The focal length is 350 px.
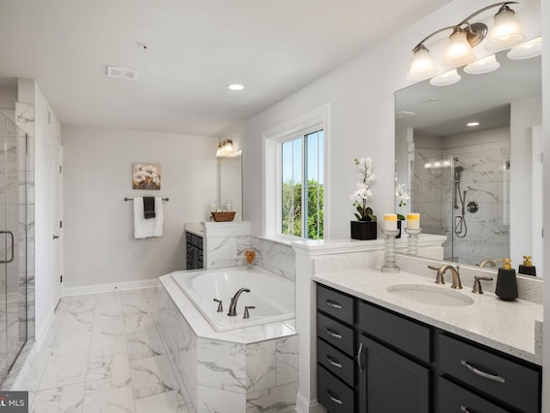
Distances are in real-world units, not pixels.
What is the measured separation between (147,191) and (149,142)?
0.73 m

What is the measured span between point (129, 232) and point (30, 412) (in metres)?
3.19

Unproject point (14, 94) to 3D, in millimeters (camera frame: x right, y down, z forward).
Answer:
(-2501, -1072, 3323)

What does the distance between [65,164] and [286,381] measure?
425 cm

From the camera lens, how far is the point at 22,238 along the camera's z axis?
2836 millimetres

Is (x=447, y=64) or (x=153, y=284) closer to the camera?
(x=447, y=64)

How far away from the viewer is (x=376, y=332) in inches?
65.0

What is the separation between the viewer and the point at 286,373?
7.16ft

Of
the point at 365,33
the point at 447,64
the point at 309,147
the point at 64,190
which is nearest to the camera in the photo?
the point at 447,64

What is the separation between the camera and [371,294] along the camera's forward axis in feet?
5.57

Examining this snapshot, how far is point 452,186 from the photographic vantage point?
6.68 feet

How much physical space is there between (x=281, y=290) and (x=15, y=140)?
255 cm

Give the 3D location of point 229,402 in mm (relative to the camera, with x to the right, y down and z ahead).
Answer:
(-273, 1161, 2067)

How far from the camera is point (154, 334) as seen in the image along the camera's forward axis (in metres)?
3.42

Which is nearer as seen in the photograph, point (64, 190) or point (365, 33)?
point (365, 33)

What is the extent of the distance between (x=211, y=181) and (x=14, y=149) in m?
3.17

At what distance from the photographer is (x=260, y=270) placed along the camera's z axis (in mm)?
3991

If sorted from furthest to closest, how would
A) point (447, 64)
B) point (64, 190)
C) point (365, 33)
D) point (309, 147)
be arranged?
1. point (64, 190)
2. point (309, 147)
3. point (365, 33)
4. point (447, 64)

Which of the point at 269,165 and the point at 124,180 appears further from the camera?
the point at 124,180

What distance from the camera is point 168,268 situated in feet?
17.6

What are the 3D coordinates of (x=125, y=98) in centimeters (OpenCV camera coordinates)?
(-155, -112, 360)

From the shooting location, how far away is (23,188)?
9.42ft

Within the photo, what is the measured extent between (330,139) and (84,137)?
3.69 m
